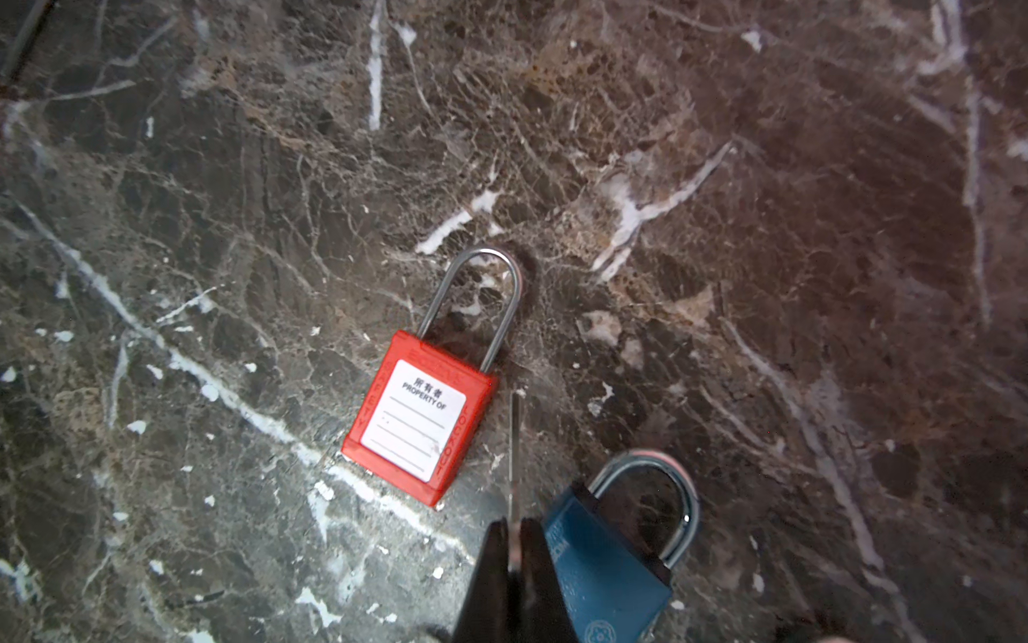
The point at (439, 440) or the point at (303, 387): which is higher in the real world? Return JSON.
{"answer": "point at (439, 440)"}

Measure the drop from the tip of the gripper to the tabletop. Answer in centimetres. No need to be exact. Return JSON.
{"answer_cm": 4}

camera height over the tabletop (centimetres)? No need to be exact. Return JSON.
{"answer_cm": 14}

